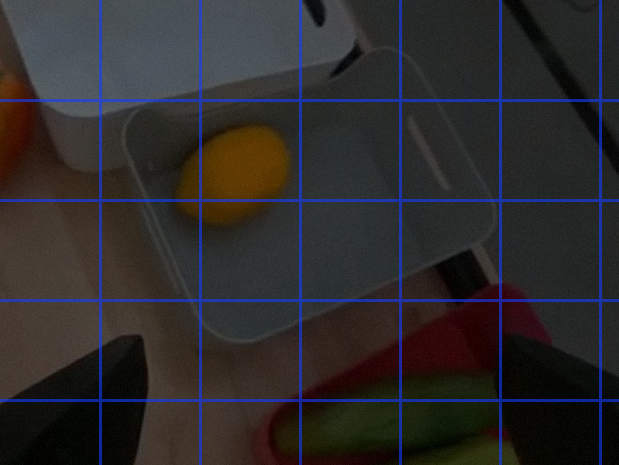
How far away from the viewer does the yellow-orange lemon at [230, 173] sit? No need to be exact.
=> 35 centimetres
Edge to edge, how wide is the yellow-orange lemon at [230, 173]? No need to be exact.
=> 7 centimetres
